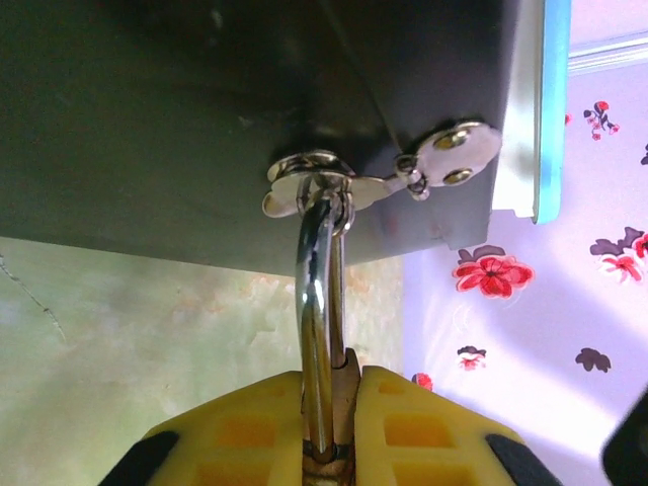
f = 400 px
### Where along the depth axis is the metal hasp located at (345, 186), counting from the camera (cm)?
7.4 cm

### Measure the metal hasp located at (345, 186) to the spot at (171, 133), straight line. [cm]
3.2 cm

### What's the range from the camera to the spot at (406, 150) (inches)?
2.9 in

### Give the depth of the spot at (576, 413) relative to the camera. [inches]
21.9 in

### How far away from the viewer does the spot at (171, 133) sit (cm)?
6.6 cm

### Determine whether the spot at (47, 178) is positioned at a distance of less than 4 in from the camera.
Yep

